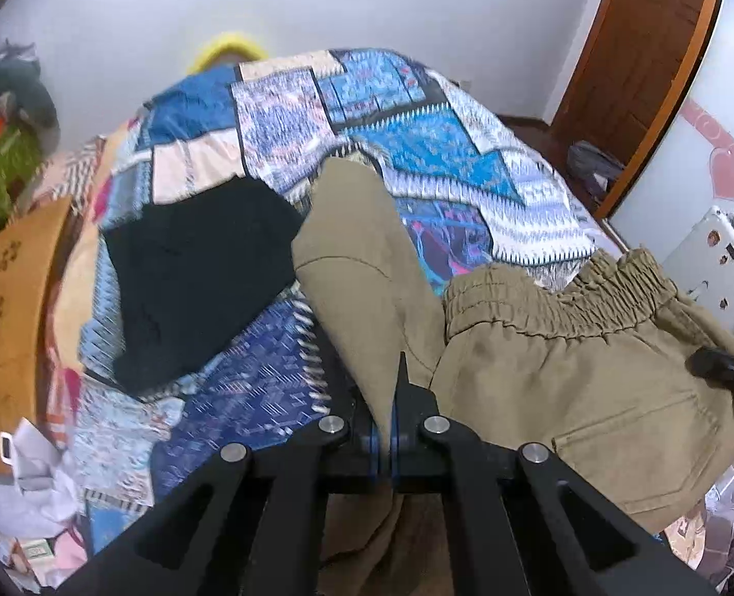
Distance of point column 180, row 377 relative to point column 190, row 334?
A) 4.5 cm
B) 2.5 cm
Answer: A) 4.5 cm
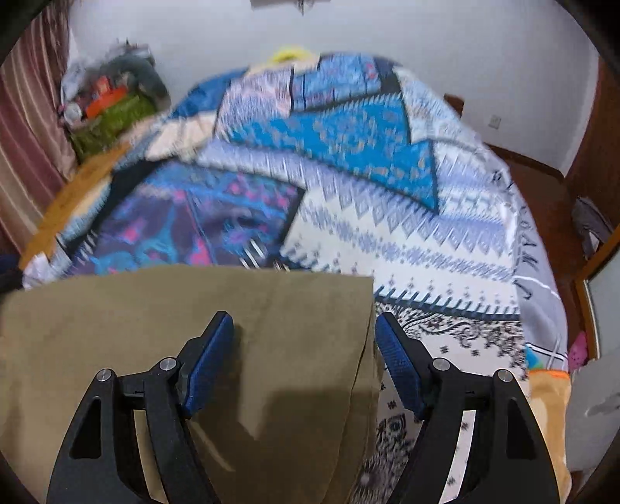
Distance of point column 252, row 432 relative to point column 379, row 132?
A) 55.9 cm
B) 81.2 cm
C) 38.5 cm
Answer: C) 38.5 cm
